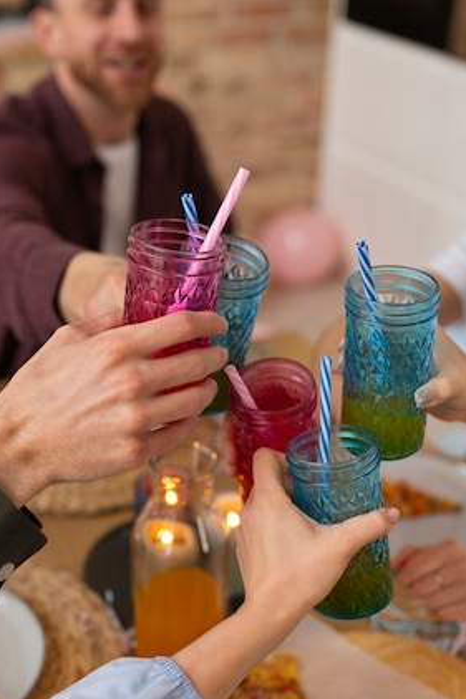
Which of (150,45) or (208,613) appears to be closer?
(208,613)

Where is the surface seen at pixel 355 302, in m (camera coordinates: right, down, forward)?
(0.12, -0.05, 1.00)

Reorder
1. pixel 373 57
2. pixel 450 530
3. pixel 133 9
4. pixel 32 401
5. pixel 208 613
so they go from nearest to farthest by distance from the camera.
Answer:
pixel 32 401
pixel 208 613
pixel 450 530
pixel 133 9
pixel 373 57

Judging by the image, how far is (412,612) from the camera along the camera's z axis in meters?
1.30

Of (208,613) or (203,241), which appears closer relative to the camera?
(203,241)

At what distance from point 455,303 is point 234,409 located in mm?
763

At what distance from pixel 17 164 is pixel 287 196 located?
2.29m

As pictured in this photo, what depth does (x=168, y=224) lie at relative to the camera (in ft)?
3.36

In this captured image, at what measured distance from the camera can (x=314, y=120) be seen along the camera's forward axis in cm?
407

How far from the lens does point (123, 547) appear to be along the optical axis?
1401 millimetres

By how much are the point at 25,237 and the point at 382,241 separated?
2308 millimetres

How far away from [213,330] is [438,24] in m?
2.72

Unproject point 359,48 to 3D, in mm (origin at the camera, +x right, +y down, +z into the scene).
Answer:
(436, -1042, 3646)

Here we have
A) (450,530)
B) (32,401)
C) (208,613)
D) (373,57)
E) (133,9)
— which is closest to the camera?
(32,401)

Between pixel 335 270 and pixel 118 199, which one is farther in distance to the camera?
pixel 335 270

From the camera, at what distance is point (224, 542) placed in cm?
123

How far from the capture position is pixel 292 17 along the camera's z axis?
386 cm

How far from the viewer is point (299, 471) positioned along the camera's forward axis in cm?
93

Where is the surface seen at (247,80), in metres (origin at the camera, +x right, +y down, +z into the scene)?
(0.05, -1.00, 3.89)

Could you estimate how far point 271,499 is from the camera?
0.91 metres

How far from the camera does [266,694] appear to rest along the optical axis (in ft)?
3.74

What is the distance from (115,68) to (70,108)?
0.41 feet

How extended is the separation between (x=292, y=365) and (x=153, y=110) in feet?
4.81
